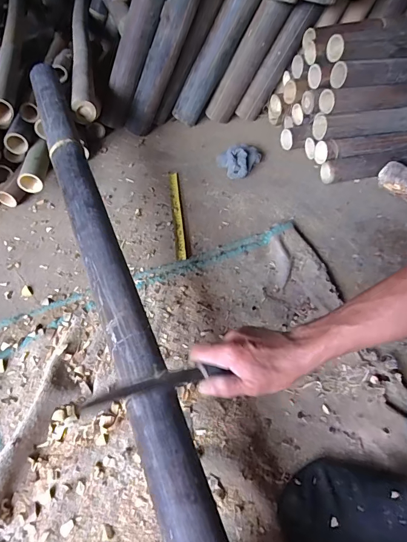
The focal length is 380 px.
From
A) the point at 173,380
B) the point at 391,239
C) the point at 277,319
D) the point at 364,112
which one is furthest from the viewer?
the point at 364,112

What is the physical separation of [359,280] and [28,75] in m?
0.871

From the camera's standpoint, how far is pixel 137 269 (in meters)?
0.758

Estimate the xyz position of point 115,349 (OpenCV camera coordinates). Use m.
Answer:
(-0.119, 0.103, 0.507)

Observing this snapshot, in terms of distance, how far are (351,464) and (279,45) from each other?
3.029ft

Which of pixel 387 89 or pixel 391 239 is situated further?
pixel 387 89

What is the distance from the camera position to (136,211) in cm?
86.8

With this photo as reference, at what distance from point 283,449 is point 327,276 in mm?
323

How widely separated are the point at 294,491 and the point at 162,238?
50.8 cm

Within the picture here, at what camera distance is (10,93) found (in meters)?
0.805

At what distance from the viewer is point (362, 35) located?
0.856 m

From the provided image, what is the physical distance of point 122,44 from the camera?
0.918 m

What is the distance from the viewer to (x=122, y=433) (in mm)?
561

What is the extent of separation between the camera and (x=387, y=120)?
3.091 ft

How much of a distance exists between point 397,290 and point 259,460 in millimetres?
295

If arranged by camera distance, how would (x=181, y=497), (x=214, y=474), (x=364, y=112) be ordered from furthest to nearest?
1. (x=364, y=112)
2. (x=214, y=474)
3. (x=181, y=497)

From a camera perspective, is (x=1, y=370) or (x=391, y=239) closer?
(x=1, y=370)

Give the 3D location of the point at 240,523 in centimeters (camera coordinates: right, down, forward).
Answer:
(4.4, 31.6, 50.7)

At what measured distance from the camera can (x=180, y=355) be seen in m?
0.644

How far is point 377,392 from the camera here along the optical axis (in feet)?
2.001

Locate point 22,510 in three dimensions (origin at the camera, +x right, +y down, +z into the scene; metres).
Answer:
(-0.236, 0.309, 0.494)

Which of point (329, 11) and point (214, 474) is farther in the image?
point (329, 11)

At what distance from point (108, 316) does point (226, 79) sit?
782 mm
